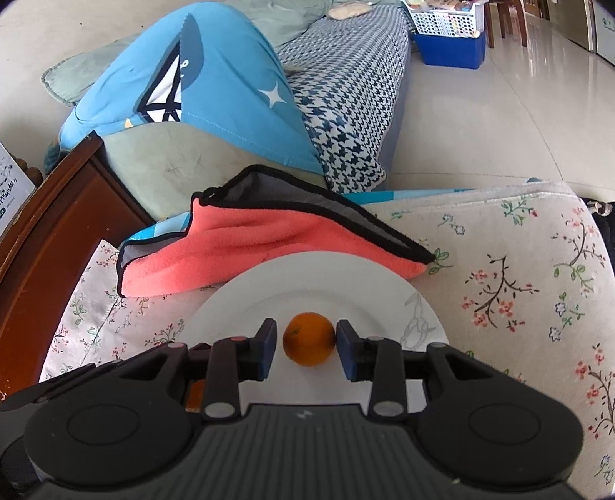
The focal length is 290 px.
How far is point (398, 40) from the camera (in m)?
0.872
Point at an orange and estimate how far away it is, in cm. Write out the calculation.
Position in the image: (308, 340)
Opposite edges: (295, 362), (323, 316)
Span in the image = sqrt((323 - 295)^2 + (362 - 316)^2) = 54 px
Physical span: about 2.7 cm
Distance = focal length * physical span / span in the image = 290 * 2.7 / 54 = 14.5 cm
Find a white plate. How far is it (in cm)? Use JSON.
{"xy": [334, 285], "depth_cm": 19.9}
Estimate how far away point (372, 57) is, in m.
0.572
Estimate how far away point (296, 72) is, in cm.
41.7
